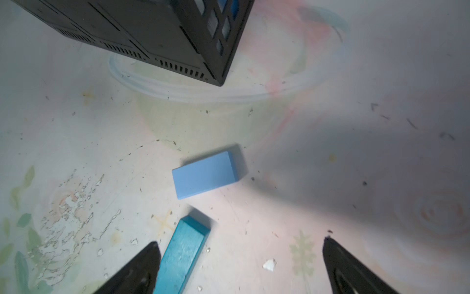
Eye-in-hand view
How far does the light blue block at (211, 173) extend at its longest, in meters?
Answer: 0.062 meters
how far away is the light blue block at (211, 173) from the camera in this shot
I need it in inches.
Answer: 6.2 inches
